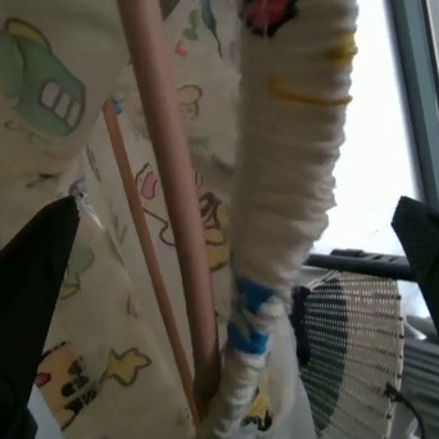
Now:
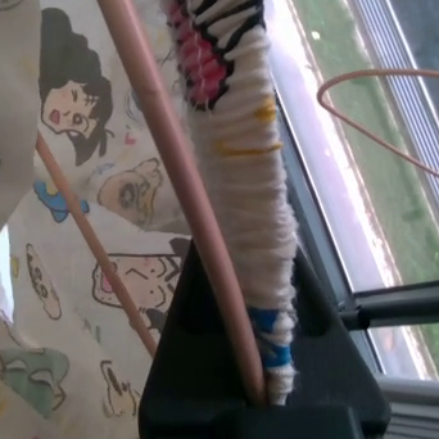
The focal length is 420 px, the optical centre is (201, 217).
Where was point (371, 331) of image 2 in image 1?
out of view
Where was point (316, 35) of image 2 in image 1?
out of view
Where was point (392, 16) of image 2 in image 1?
out of view
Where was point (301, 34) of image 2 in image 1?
out of view
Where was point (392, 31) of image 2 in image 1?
out of view
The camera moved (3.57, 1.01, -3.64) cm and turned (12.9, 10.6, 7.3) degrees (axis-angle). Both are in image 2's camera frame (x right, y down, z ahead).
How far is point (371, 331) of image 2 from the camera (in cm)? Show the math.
Match in image 1: out of view, so can't triangulate
Depth by eye ≈ 150.0 cm
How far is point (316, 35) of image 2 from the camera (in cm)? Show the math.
Match in image 1: out of view, so can't triangulate
Depth by eye ≈ 142.6 cm
